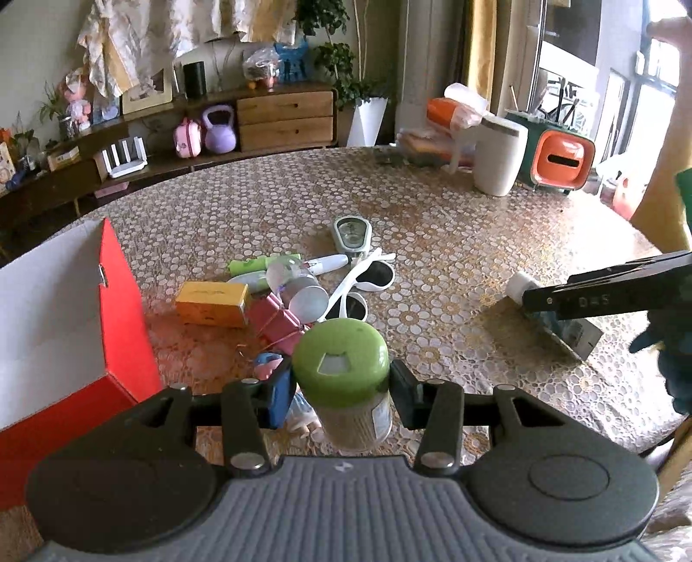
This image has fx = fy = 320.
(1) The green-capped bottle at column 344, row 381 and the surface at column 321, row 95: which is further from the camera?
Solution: The surface at column 321, row 95.
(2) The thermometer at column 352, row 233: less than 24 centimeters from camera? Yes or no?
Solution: No.
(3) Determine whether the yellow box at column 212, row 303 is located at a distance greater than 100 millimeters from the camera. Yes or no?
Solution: Yes.
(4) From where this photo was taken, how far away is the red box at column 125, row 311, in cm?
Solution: 22.7 centimeters.
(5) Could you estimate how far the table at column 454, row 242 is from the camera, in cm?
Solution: 41.3 centimeters.
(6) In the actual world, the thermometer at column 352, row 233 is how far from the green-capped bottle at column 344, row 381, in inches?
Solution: 11.5 inches.
